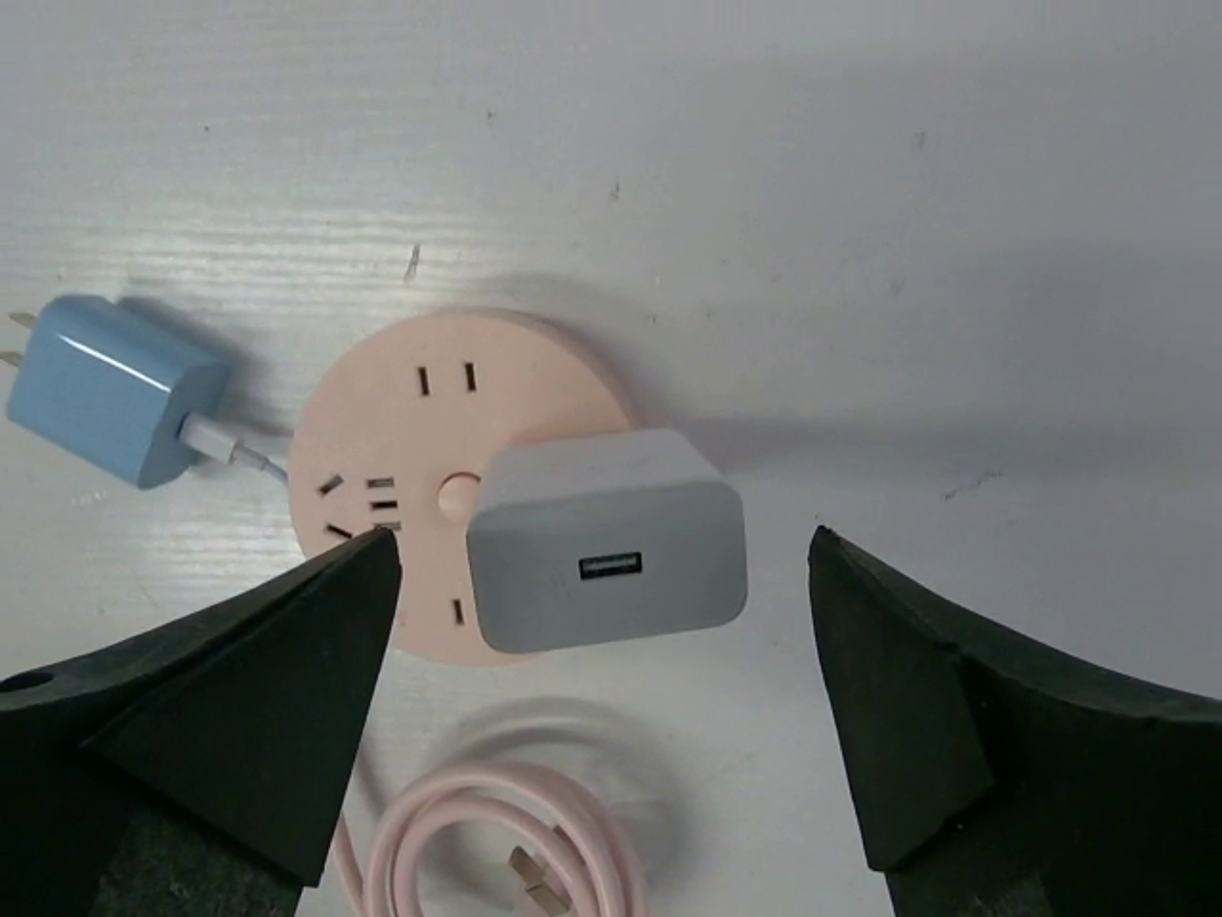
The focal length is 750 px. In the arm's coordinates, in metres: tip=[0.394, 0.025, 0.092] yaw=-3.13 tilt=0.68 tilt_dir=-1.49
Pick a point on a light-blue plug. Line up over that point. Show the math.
Light-blue plug: pixel (115, 392)
Going straight down, the gripper lands at: (599, 547)
Gap right in the picture ≈ -0.139 m
Gap up in the picture ≈ 0.025 m
Picture right, in the arm's axes = (cos(yaw), sin(yaw)) = (cos(-3.13), sin(-3.13)) = (-1.000, -0.012)
Picture up, in the arm's axes = (-sin(yaw), cos(yaw)) = (0.012, -1.000)
Move = gap right × picture right + gap up × picture up = -0.139 × (-1.000, -0.012) + 0.025 × (0.012, -1.000) = (0.139, -0.023) m
Target = tip + move = (0.394, 0.025) + (0.139, -0.023) = (0.533, 0.002) m
Length of the move = √(0.139² + (-0.023)²) = 0.141 m
Lined up before the move (within 0.02 m)? 0.141 ≥ 0.02, so no
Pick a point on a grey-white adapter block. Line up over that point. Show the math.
Grey-white adapter block: pixel (608, 541)
Going straight down, the gripper lands at: (599, 547)
Gap right in the picture ≈ 0.002 m
Gap up in the picture ≈ 0.003 m
Picture right, in the arm's axes = (cos(yaw), sin(yaw)) = (cos(-3.13), sin(-3.13)) = (-1.000, -0.012)
Picture up, in the arm's axes = (-sin(yaw), cos(yaw)) = (0.012, -1.000)
Move = gap right × picture right + gap up × picture up = 0.002 × (-1.000, -0.012) + 0.003 × (0.012, -1.000) = (-0.002, -0.003) m
Target = tip + move = (0.394, 0.025) + (-0.002, -0.003) = (0.392, 0.022) m
Length of the move = √((-0.002)² + (-0.003)²) = 0.004 m
Lined up before the move (within 0.02 m)? 0.004 < 0.02, so yes
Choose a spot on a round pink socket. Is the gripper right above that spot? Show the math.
Round pink socket: pixel (411, 411)
Going straight down, the gripper lands at: (599, 547)
Gap right in the picture ≈ -0.057 m
Gap up in the picture ≈ 0.020 m
Picture right, in the arm's axes = (cos(yaw), sin(yaw)) = (cos(-3.13), sin(-3.13)) = (-1.000, -0.012)
Picture up, in the arm's axes = (-sin(yaw), cos(yaw)) = (0.012, -1.000)
Move = gap right × picture right + gap up × picture up = -0.057 × (-1.000, -0.012) + 0.020 × (0.012, -1.000) = (0.057, -0.019) m
Target = tip + move = (0.394, 0.025) + (0.057, -0.019) = (0.451, 0.006) m
Length of the move = √(0.057² + (-0.019)²) = 0.060 m
Lined up (within 0.02 m)? 0.060 ≥ 0.02, so no
